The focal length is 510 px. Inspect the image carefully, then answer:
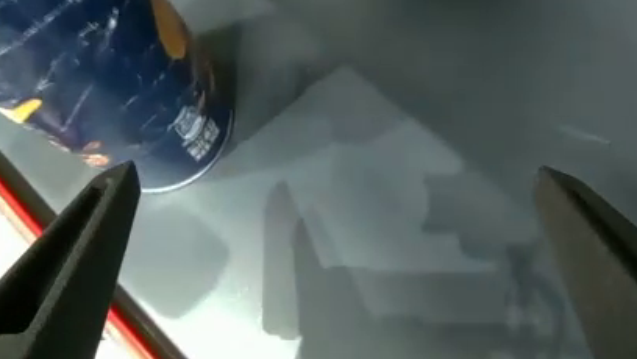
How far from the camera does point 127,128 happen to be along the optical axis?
168mm

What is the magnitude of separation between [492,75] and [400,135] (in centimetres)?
5.3

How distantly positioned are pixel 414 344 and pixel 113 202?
5.89 inches

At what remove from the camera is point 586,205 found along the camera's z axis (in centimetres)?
10.7

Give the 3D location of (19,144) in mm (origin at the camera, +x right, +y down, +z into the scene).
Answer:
(-151, -18, 253)

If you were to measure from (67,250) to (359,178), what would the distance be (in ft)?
0.511

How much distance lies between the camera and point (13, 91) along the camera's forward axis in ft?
0.421

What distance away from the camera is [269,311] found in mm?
219

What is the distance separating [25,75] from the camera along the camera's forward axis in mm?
124

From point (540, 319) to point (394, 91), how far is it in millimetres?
119

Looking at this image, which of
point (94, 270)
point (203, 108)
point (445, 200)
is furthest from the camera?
point (445, 200)

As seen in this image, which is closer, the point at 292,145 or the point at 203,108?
the point at 203,108

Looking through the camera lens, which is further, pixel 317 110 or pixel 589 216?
pixel 317 110

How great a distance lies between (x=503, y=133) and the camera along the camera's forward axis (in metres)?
0.236

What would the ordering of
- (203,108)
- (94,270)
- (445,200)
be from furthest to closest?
(445,200)
(203,108)
(94,270)

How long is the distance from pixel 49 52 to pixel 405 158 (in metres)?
0.156

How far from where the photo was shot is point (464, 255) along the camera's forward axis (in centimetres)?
22.1

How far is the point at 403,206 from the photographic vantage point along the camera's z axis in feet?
0.750

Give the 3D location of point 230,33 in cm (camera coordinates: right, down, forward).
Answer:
(-4.5, -7.3, 25.8)

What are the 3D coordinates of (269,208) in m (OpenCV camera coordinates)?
(-0.023, 0.013, 0.231)

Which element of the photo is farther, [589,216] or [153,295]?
[153,295]

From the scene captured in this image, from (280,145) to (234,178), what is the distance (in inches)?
1.03

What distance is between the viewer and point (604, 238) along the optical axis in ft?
0.320
